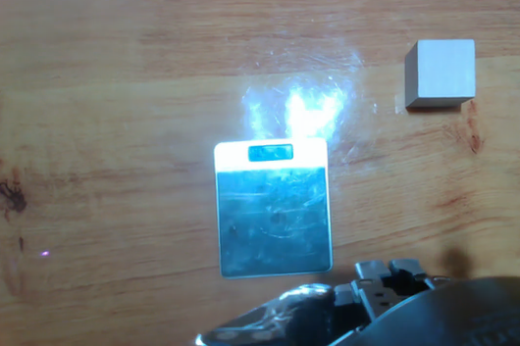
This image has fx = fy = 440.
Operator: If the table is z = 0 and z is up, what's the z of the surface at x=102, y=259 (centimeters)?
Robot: 0.0
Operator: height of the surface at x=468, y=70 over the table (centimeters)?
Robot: 4.9
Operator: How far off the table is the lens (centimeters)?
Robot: 42.7
